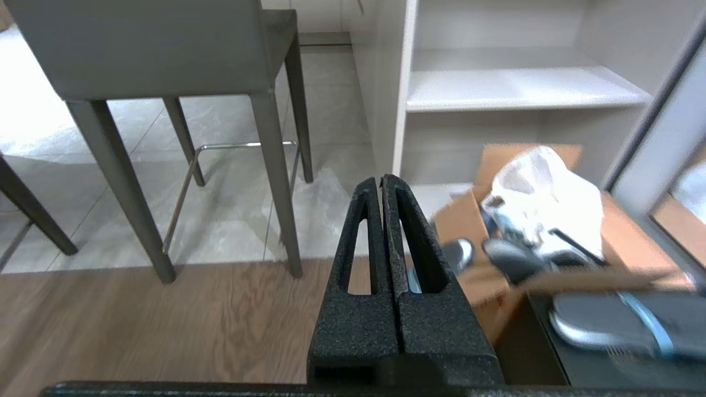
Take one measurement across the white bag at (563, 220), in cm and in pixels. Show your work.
Physical size ~ 27.6 cm
Edges: (502, 168), (603, 255)
Apparent size = sqrt((603 - 502)**2 + (255 - 168)**2) = 133 px
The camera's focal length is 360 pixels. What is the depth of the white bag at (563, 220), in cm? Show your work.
Depth = focal length * physical size / apparent size = 360 * 27.6 / 133 = 74.7 cm
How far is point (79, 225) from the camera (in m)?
1.097
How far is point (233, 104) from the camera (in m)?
1.715
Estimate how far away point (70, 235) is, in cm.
106.9
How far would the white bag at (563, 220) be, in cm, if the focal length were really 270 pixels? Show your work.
Depth = focal length * physical size / apparent size = 270 * 27.6 / 133 = 56.0 cm
